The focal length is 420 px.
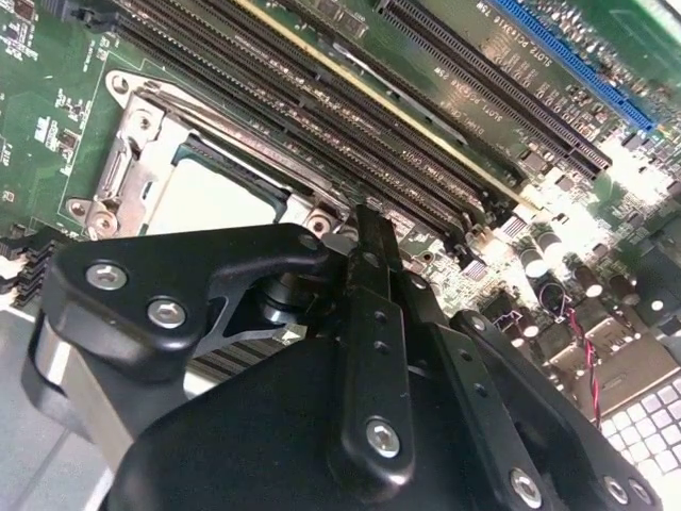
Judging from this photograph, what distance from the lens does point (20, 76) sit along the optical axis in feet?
0.466

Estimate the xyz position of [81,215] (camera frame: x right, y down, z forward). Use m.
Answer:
(-0.105, -0.015, 0.169)

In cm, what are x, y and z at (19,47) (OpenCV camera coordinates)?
(-10.5, -6.8, 13.7)

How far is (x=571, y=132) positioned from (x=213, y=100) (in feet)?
0.384

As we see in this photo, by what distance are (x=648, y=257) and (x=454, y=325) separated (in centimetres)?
10.5

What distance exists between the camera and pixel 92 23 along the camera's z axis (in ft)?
0.390

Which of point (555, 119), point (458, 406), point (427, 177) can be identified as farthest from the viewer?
point (427, 177)

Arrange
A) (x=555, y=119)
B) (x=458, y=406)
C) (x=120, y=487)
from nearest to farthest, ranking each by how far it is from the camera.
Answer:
1. (x=120, y=487)
2. (x=458, y=406)
3. (x=555, y=119)

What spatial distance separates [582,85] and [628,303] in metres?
0.088

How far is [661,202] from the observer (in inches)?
6.07

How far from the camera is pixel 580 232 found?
16.3 centimetres

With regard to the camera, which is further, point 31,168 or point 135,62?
point 31,168

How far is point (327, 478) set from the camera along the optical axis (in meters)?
0.060

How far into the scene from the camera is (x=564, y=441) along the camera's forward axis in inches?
3.45

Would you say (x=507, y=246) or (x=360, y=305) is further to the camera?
(x=507, y=246)

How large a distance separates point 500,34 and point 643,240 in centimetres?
10.0

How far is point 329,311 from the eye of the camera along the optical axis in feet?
0.362

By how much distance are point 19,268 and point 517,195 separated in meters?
0.190

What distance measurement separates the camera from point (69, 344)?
2.65 inches

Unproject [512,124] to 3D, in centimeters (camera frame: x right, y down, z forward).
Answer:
(5.9, -4.4, 14.2)

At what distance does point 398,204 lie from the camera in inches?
6.25

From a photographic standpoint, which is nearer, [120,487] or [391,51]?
[120,487]

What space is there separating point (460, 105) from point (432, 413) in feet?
0.332
